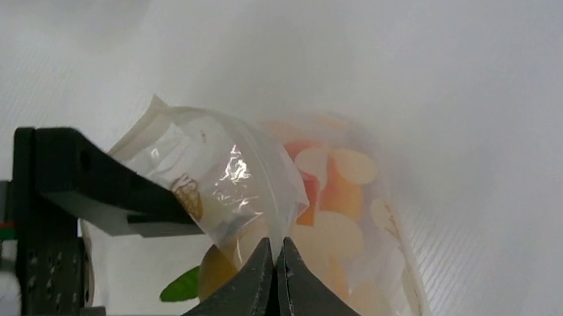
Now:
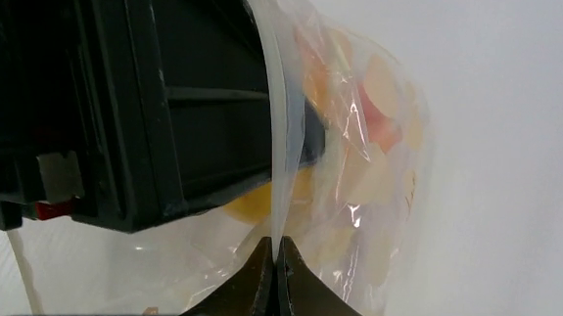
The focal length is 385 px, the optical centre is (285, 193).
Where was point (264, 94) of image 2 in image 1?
moved
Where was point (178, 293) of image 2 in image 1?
[185, 257]
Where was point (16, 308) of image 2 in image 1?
hidden
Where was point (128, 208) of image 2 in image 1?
moved
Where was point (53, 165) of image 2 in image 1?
moved
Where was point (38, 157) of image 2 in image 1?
moved
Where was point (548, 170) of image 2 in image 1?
out of view
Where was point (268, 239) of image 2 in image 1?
on the gripper
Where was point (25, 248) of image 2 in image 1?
hidden
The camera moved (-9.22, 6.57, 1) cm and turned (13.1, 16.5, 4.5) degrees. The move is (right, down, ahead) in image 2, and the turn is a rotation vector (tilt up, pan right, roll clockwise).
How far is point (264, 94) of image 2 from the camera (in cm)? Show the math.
In image 1: it moved, so can't triangulate
Depth ≈ 12.0 cm
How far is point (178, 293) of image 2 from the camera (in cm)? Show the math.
In image 1: (185, 257)
Lens distortion: small
With the camera's turn undone = (185, 257) rotated by (-13.1, -16.5, -4.5) degrees = (50, 384)
Disparity in x = 50 - 178 = -128 px
Pixels from centre = 50 - 285 = -235 px
Depth = (focal length * move right - pixels from centre * move ahead) / disparity = (385 * (-9.22) - (-235) * 1) / (-128) = (-3549.7 - (-235)) / (-128) = -3314.7 / (-128) = 25.9 cm
